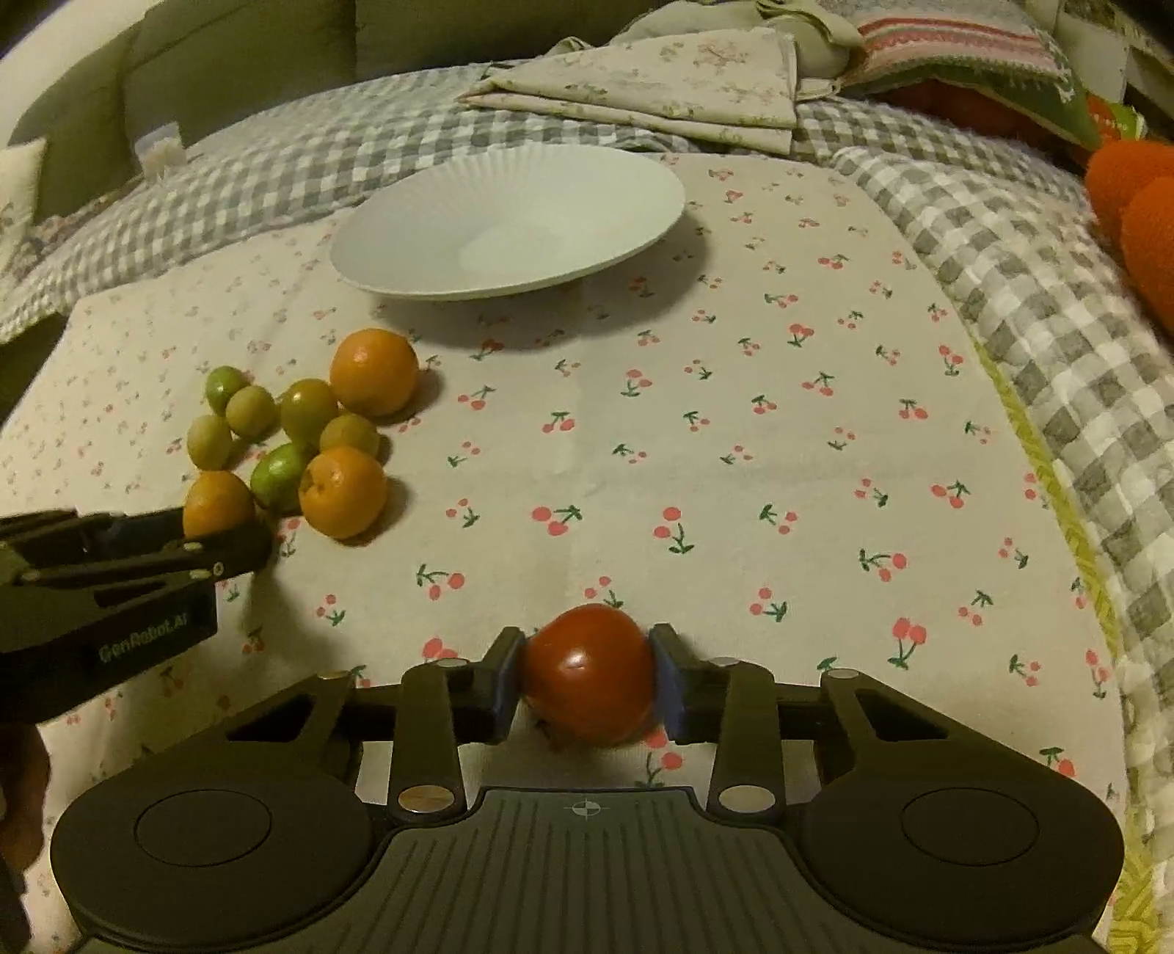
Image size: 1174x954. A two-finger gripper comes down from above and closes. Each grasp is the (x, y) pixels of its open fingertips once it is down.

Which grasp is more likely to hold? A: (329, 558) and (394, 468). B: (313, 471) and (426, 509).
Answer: A

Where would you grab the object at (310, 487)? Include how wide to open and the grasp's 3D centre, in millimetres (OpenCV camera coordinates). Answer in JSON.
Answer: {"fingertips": [[295, 550], [410, 465]], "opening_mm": 58, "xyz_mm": [-92, 0, 200]}

